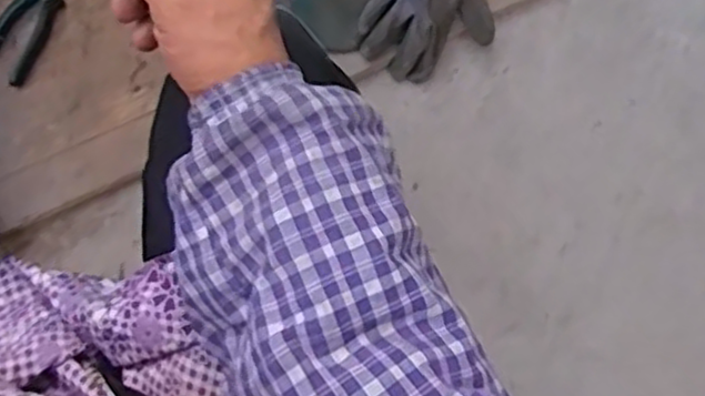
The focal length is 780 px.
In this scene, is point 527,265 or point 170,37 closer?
point 170,37

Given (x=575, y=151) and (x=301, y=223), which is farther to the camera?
(x=575, y=151)

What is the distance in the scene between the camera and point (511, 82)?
95.0 cm

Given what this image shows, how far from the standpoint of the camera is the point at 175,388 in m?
0.459

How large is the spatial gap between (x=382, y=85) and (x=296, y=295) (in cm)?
62.7

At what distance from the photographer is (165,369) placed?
46.4cm

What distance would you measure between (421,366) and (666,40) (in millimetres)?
749

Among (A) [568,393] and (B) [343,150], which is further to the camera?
(A) [568,393]

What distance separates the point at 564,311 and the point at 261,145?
2.073 feet

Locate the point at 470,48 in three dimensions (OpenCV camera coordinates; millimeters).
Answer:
(143, -184, 952)

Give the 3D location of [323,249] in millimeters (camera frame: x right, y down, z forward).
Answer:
(-13, 22, 352)

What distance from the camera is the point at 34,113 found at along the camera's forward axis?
3.076ft

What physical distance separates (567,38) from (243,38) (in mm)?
664

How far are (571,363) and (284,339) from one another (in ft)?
2.080

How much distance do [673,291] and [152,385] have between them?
0.648 meters

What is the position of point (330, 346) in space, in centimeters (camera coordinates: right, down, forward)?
(-1.0, 6.4, 34.9)

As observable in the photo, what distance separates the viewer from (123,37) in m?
0.935

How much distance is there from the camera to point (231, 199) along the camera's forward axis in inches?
14.83

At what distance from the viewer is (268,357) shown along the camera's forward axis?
350 mm

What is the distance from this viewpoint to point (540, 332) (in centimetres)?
91.1

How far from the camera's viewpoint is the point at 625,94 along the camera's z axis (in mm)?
947
